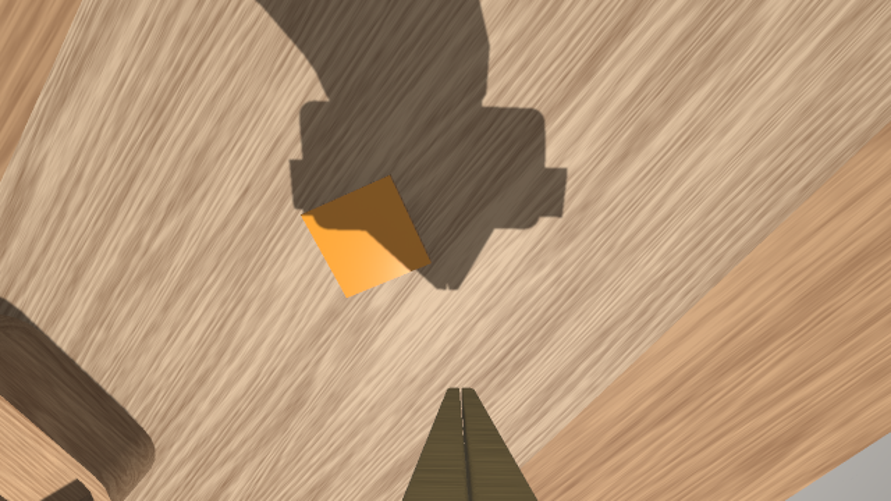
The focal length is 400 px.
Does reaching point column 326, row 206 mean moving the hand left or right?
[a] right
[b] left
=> b
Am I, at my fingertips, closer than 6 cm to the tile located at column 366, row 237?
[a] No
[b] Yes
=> a
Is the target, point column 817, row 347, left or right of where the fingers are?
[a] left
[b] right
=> b
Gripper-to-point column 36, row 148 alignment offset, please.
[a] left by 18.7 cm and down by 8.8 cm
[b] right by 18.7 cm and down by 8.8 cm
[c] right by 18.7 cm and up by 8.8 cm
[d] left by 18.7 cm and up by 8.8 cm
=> d
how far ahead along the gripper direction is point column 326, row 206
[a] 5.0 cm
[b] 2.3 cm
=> a
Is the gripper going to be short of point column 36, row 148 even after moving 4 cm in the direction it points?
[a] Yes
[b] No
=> a
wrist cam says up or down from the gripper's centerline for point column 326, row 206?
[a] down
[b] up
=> b
